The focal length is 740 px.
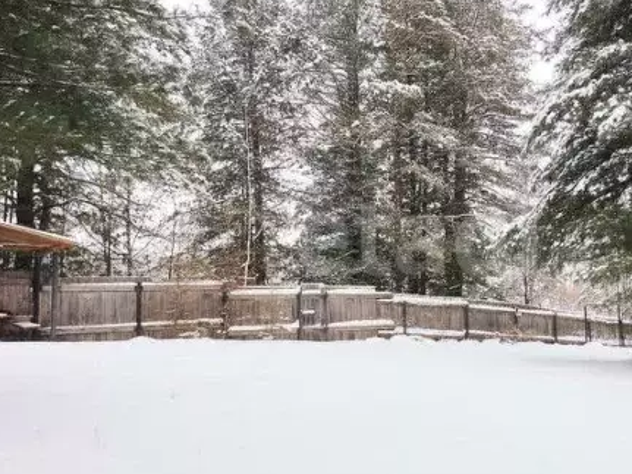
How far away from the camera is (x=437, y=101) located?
23.6 metres

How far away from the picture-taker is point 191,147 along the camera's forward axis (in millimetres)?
20198

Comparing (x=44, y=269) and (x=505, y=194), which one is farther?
(x=505, y=194)

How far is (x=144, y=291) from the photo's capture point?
16766 millimetres

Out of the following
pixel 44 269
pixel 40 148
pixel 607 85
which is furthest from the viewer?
pixel 44 269

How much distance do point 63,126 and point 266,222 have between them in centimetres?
1908

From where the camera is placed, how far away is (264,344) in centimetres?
1389

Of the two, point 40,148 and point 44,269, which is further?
point 44,269

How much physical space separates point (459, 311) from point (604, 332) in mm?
12615

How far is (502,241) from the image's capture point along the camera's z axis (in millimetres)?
12610

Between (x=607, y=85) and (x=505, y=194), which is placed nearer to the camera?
(x=607, y=85)

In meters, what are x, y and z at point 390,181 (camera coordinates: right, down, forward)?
(2.41, -1.74, 23.21)

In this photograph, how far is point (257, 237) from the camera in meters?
24.3

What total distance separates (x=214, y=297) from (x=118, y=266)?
35.3 ft

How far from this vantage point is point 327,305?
1743cm

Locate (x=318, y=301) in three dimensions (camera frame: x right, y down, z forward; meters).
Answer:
(0.13, 1.49, 17.22)

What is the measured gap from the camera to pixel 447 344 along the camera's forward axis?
15.6 m

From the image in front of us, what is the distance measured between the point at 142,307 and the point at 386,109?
33.4 ft

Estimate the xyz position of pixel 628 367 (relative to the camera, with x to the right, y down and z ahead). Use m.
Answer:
(5.08, 2.13, 11.49)

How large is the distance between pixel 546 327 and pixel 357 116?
9.30 meters

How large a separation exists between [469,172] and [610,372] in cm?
1337

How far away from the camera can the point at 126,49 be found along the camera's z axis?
7509mm

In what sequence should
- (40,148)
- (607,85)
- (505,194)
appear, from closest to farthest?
1. (40,148)
2. (607,85)
3. (505,194)
